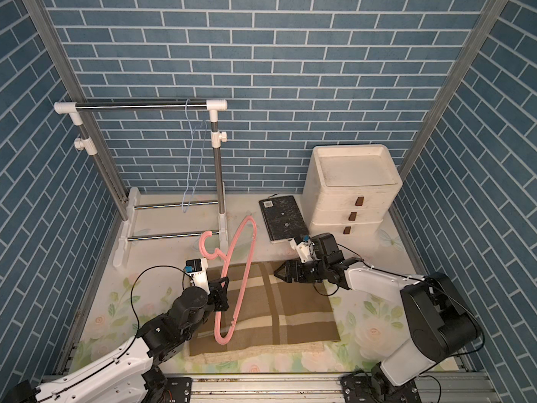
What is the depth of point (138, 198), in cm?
119.0
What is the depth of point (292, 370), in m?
0.79
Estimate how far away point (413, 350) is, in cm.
53.4
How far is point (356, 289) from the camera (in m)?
0.65
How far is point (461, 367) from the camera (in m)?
0.82
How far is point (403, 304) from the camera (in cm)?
50.4
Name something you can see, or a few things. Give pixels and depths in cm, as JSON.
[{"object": "metal clothes rack", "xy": [128, 204], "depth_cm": 113.2}, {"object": "white drawer cabinet", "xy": [350, 190], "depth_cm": 90.4}]
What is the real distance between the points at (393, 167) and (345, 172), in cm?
15.9
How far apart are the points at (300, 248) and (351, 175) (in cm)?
32.8
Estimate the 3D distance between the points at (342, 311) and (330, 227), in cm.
30.2
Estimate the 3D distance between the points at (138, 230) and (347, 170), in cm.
81.7
